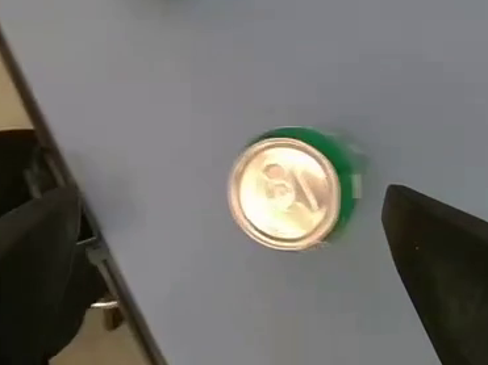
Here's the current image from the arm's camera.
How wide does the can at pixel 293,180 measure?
roughly 2.4 inches
